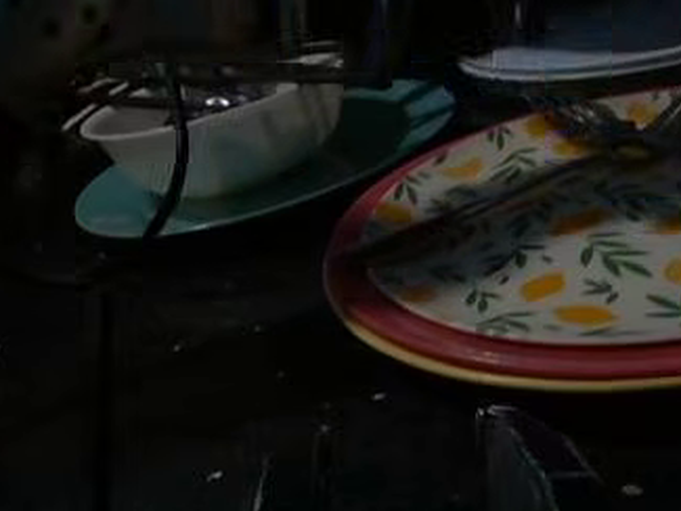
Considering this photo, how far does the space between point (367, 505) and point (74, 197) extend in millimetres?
338

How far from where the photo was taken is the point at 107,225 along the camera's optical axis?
1.403ft

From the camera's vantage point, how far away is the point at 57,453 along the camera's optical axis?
26.8cm

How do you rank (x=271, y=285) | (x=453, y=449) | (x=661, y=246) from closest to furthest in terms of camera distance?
1. (x=453, y=449)
2. (x=661, y=246)
3. (x=271, y=285)

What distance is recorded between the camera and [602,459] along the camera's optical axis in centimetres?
20.0

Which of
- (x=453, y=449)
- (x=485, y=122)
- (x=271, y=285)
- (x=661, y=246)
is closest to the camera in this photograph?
(x=453, y=449)

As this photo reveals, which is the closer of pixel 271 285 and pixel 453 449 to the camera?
pixel 453 449

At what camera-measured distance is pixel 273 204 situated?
16.00 inches

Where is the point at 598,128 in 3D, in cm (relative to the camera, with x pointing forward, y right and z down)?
(35.8, 11.0, -5.4)

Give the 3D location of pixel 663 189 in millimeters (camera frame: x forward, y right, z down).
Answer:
(301, 116, -24)

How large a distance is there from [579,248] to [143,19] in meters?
0.155

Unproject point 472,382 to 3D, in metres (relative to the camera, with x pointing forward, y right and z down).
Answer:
(0.223, 0.035, 0.034)

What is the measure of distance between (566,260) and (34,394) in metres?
0.198

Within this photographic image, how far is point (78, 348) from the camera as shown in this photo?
1.090 ft

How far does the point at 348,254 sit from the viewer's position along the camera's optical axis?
31.0 centimetres

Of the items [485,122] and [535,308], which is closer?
[535,308]

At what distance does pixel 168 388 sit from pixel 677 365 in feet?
0.554

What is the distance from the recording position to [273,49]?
27.0 cm

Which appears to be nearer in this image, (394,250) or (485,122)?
(394,250)

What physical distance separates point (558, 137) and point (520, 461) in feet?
0.981

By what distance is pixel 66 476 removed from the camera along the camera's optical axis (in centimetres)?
25.5

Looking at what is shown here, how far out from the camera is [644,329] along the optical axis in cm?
21.9

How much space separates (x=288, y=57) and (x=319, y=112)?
0.554 feet
